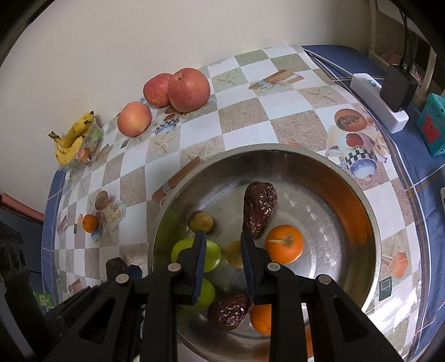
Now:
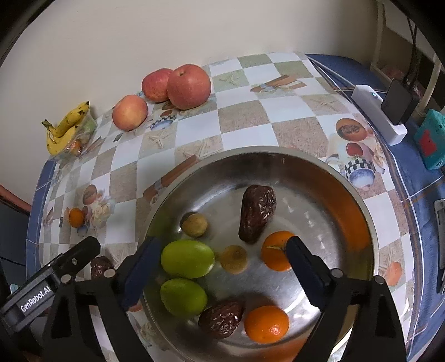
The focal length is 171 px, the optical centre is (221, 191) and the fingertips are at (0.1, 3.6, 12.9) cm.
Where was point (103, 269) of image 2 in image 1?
[118, 269]
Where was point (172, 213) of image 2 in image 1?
[179, 213]
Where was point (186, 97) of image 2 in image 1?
[186, 100]
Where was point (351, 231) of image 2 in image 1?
[352, 223]
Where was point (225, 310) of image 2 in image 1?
[231, 302]
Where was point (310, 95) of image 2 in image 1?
[308, 89]
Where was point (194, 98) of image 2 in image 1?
[194, 101]
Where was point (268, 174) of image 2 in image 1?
[269, 171]
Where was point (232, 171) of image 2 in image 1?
[234, 170]
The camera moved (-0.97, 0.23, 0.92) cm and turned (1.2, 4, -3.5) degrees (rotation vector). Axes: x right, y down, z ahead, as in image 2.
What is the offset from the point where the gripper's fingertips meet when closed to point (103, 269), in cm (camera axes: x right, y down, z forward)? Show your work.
Same point in image 1: (118, 269)
Lens distortion: too large to triangulate
Depth by eye: about 17.0 cm
Right of the camera: about -15.8 cm
Down from the camera: about 10.4 cm
Offset = (right, down, depth) - fingertips = (-15.8, 10.4, 17.0) - (0.1, 3.6, 12.9) = (-15.9, 6.8, 4.1) cm
Between the fingers? no
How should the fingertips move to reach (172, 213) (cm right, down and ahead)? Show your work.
Same point in image 1: (179, 213)
Lens distortion: small
With the camera's turn undone = (179, 213) rotated by (-1.2, -4, 3.5) degrees = (165, 214)
Parallax in x = 165 - 172 = -7 px, too small to triangulate
Depth by eye: about 18.0 cm
Right of the camera: about -5.4 cm
Down from the camera: about 2.4 cm
Offset = (right, down, depth) - fingertips = (-5.4, 2.4, 18.0) - (0.1, 3.6, 12.9) = (-5.5, -1.2, 5.1) cm
Between the fingers? no
